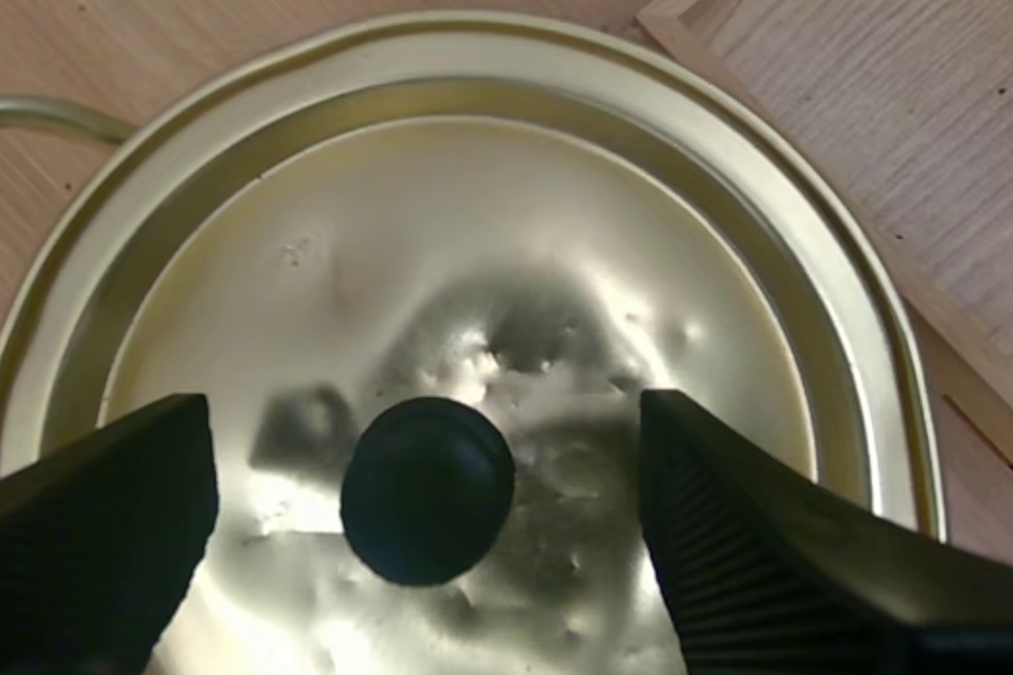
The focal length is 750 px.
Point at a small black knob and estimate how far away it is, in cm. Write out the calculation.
Location: (429, 475)
Edge pixels: (349, 463), (502, 522)
Size in the image = sqrt((502 - 349)**2 + (522 - 463)**2) = 164 px
True size ~ 2.3 cm
Distance = focal length * true size / size in the image = 750 * 2.3 / 164 = 10.5 cm
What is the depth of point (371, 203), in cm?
14.2
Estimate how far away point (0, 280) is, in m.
0.212
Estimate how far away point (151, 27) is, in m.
0.223
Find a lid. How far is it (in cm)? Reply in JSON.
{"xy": [502, 215], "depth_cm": 14.0}
